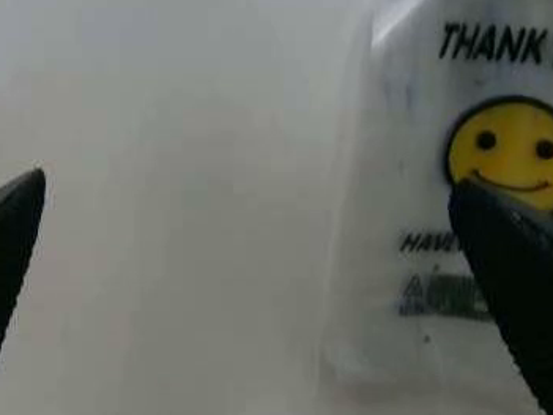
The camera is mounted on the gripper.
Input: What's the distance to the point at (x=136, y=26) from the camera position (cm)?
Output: 45.7 centimetres
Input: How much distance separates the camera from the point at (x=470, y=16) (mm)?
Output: 483 millimetres
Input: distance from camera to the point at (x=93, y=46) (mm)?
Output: 457 millimetres
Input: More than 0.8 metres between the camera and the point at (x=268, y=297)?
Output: no
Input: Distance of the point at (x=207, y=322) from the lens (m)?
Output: 0.535 metres
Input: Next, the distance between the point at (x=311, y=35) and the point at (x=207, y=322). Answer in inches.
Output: 9.5 inches
